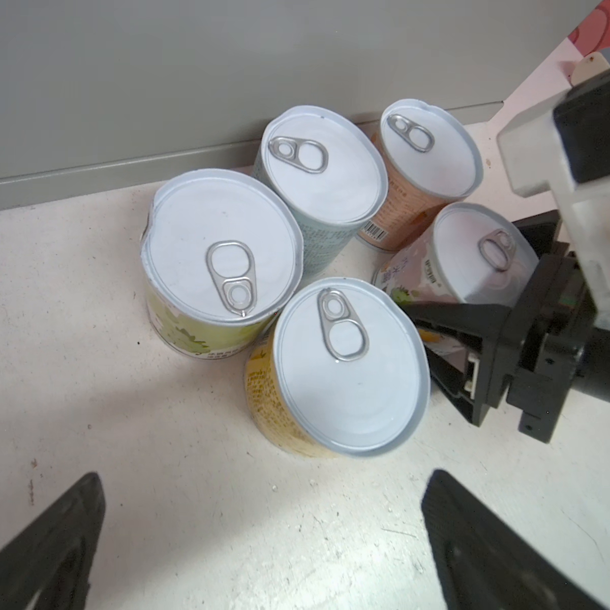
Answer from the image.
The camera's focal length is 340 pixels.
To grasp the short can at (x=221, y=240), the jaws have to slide left.
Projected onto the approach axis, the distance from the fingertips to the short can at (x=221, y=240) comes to 90 millimeters.
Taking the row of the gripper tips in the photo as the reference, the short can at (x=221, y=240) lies above it.
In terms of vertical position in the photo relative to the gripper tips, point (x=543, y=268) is further up.
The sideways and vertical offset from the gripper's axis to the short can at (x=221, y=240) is 17 millimeters to the left and 40 millimeters up.
